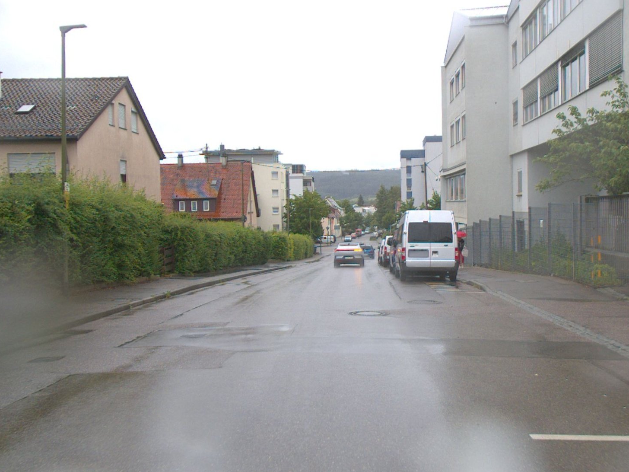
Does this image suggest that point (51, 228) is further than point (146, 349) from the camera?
Yes

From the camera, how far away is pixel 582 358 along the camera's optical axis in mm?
8241

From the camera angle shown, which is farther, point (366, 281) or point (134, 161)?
point (134, 161)

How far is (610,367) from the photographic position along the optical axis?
24.9 ft

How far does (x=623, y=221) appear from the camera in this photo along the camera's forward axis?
60.3ft

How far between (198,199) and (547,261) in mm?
49608

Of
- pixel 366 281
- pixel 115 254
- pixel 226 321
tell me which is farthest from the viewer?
pixel 366 281

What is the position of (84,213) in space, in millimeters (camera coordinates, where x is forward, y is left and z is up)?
(17808, 5736, 535)

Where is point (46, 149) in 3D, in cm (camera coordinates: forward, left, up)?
(2835, 1061, 328)

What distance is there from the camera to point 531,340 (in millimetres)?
9518

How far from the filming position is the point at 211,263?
3191cm

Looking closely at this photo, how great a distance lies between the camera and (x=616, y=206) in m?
18.9

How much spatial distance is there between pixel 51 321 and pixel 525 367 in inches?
357

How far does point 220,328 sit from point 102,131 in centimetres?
2128

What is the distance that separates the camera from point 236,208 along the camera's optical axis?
2658 inches

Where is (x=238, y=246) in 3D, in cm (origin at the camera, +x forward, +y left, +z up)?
(3847, 416, -55)

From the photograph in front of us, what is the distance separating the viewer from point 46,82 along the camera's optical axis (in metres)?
34.2

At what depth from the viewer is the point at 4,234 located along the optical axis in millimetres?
14153

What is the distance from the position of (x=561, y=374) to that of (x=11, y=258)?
11.4m

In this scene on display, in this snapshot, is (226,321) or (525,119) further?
(525,119)

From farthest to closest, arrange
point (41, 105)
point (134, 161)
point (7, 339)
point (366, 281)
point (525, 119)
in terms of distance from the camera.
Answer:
point (525, 119) > point (134, 161) > point (41, 105) > point (366, 281) > point (7, 339)

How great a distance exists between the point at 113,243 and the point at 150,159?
18469 mm

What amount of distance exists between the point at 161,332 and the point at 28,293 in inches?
209
